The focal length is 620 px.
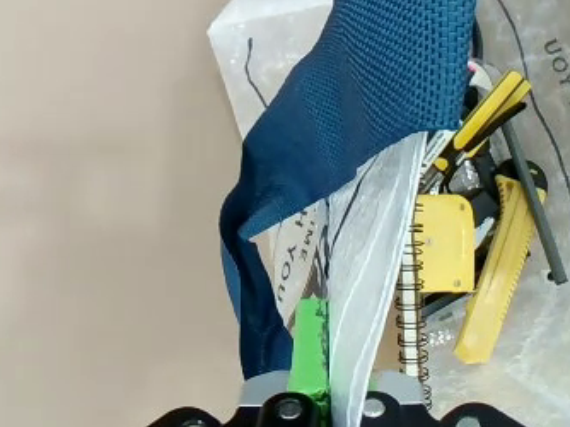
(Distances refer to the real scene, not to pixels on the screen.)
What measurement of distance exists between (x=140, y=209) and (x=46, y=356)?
11.5 cm

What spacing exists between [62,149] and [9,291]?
98mm

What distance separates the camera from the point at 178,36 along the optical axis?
1.304 ft

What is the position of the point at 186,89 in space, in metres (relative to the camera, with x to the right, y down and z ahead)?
(-0.065, -0.081, 0.398)

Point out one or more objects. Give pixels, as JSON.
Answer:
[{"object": "navy strap", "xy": [362, 86]}]

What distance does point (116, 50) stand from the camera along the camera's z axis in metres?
0.389

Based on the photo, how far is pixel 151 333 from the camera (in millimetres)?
393

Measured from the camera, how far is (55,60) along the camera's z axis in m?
0.381

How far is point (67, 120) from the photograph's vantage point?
1.255ft

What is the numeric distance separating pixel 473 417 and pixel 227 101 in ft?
1.070

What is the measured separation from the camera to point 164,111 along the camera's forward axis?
1.297 feet

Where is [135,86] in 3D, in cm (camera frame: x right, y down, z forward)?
(-9.8, -8.2, 39.2)

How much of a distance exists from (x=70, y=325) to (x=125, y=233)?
0.070 m

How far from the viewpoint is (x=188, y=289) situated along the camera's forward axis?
1.306ft

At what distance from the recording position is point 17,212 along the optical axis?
14.79 inches
